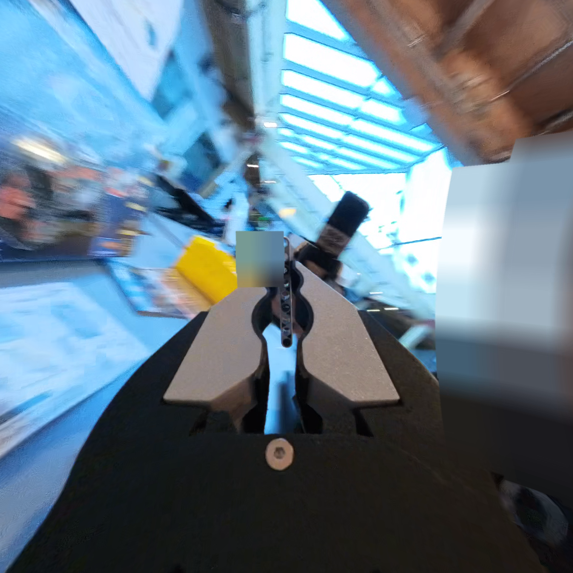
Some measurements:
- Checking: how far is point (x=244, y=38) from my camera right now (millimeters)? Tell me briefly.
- The distance from the camera to point (x=244, y=38) is 4176 mm.
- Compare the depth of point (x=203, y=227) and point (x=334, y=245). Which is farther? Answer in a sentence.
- Between point (x=203, y=227) and point (x=334, y=245), the more distant from the lens is point (x=203, y=227).
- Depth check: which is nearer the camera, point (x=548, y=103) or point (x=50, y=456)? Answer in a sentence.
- Of point (x=548, y=103) and point (x=50, y=456), the one in front from the camera's view is point (x=50, y=456).
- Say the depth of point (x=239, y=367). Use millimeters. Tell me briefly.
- The picture puts point (x=239, y=367) at a depth of 73 mm.
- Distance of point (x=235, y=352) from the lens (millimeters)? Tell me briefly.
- Looking through the camera, point (x=235, y=352) is about 78 mm away.
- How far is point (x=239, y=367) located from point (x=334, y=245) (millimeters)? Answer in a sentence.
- In the real scene, point (x=239, y=367) and point (x=334, y=245) are separated by 275 mm, point to point.
